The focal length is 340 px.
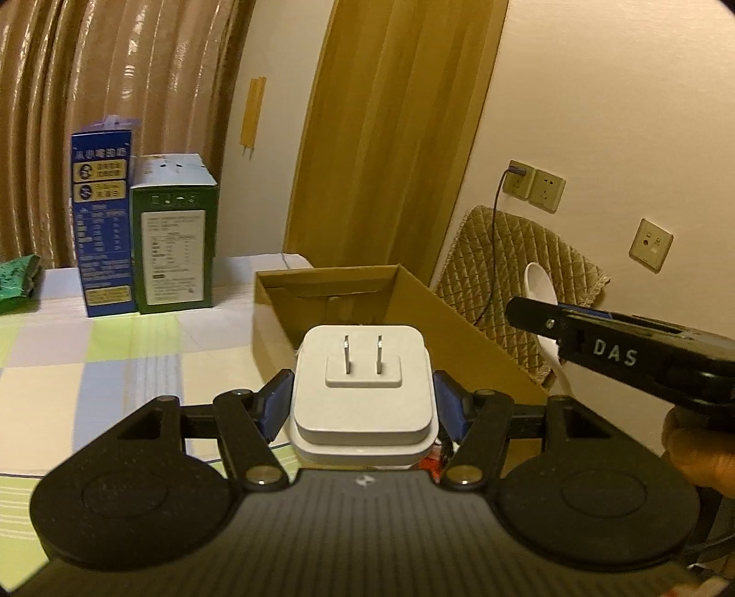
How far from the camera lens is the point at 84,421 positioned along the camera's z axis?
0.886ft

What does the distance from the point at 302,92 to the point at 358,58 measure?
0.14 meters

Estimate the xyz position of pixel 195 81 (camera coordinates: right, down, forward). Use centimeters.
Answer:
(-66.1, -82.5, 102.4)

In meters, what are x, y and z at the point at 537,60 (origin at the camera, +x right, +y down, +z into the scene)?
(0.453, -0.613, 0.665)

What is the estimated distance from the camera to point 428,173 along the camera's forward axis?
2.820 feet

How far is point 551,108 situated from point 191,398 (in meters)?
0.95

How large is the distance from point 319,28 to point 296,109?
0.641ft

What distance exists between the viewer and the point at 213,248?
18.59 inches

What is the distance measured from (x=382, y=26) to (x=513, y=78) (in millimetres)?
403

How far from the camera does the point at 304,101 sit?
24.68 inches

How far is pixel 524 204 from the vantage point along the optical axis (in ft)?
2.60

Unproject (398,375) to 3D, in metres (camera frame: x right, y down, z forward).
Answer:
(0.013, 0.032, 0.132)

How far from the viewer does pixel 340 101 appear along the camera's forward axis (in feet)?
2.07

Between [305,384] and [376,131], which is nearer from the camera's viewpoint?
[305,384]

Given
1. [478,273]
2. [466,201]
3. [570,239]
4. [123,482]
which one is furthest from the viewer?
[466,201]

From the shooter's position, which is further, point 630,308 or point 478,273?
point 478,273

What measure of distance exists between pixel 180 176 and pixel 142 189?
78 mm

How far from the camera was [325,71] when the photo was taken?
0.58 metres

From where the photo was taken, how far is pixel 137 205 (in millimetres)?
375

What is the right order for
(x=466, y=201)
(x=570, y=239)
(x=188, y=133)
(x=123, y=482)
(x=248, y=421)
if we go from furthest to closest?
(x=188, y=133), (x=466, y=201), (x=570, y=239), (x=248, y=421), (x=123, y=482)

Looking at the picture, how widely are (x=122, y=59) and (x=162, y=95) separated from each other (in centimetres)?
25.9

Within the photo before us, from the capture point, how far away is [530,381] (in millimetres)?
320

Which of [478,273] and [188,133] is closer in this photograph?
[478,273]
